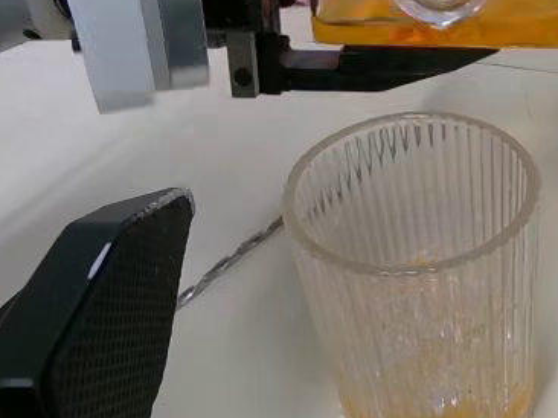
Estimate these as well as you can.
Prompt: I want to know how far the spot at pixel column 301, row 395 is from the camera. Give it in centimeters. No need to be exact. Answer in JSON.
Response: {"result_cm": 23}

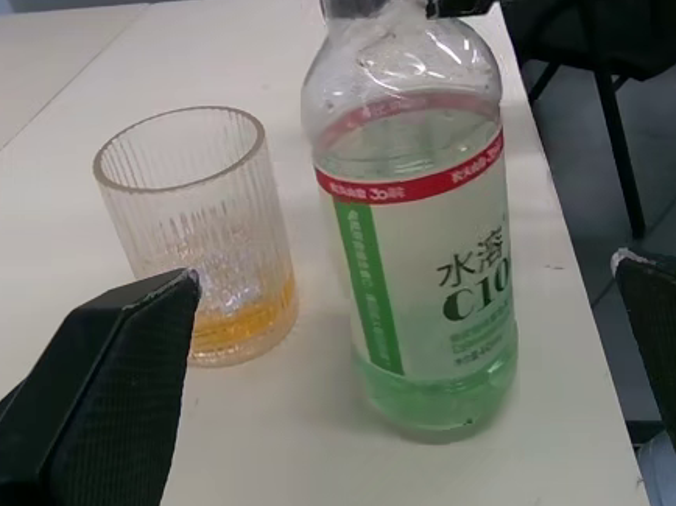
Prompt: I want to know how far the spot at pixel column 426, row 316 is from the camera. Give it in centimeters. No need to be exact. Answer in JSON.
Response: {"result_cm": 20}

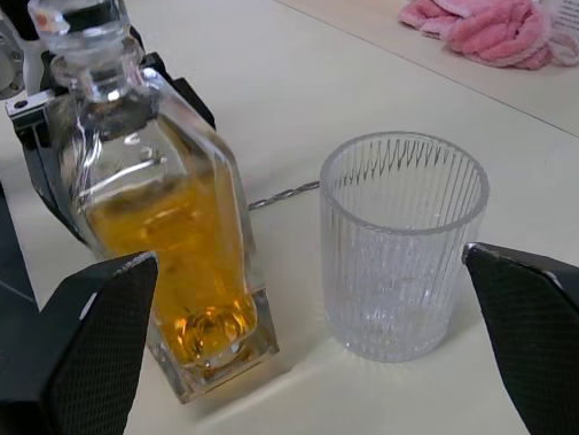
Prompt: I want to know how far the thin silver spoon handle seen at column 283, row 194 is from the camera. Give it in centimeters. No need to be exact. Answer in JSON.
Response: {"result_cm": 33}

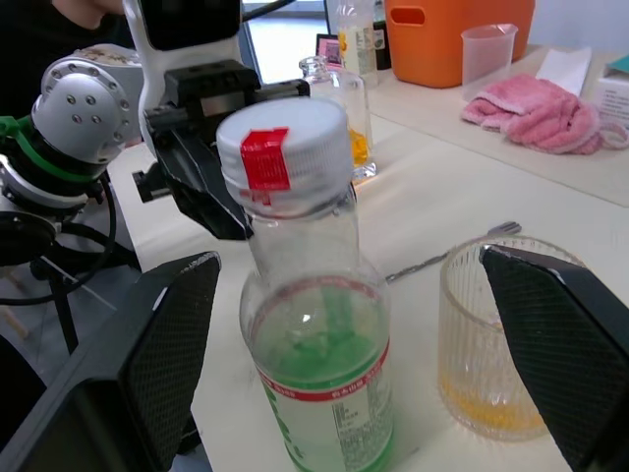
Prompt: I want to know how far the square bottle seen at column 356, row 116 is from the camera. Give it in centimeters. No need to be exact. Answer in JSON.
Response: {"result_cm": 41}

